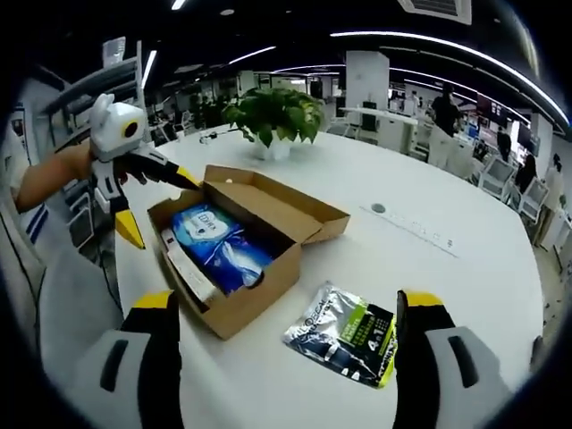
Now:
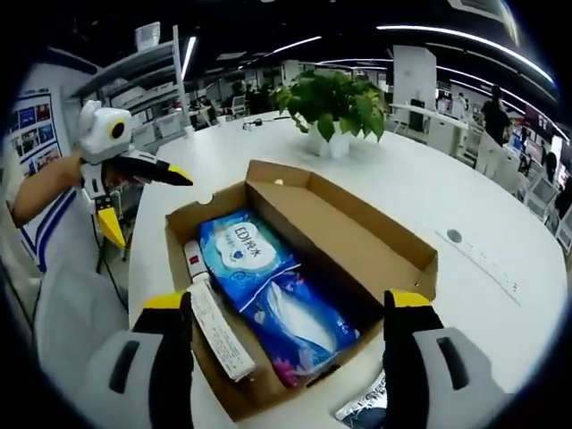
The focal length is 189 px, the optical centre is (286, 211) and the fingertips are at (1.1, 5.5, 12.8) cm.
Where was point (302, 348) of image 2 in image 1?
[245, 275]
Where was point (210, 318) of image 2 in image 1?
[184, 265]
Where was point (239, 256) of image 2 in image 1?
[202, 231]
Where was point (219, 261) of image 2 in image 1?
[188, 237]
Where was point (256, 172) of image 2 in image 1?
[211, 174]
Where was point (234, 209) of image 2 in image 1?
[196, 203]
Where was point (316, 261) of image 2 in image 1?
[255, 226]
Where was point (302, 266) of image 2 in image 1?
[245, 230]
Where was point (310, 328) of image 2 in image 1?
[250, 263]
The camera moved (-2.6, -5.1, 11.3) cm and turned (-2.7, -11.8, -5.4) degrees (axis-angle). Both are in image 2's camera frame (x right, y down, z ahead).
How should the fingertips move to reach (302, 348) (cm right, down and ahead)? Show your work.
Same point in image 1: (245, 275)
Lens distortion: too large to triangulate
Estimated depth ≈ 13.5 cm
Right of the camera ≈ 1.4 cm
Down from the camera ≈ 12.2 cm
From the fingertips = (right, down, depth) − fingertips = (1.4, 12.2, 13.5) − (1.1, 5.5, 12.8) = (0.3, 6.7, 0.7) cm
If I closed now, would that point be between the fingertips? no
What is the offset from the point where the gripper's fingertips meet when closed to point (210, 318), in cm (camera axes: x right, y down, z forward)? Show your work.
Same point in image 1: (184, 265)
Lens distortion: too large to triangulate
Estimated depth ≈ 15.5 cm
Right of the camera ≈ -7.6 cm
Down from the camera ≈ 10.7 cm
From the fingertips = (right, down, depth) − fingertips = (-7.6, 10.7, 15.5) − (1.1, 5.5, 12.8) = (-8.7, 5.2, 2.7) cm
If I closed now, would that point be between the fingertips? no
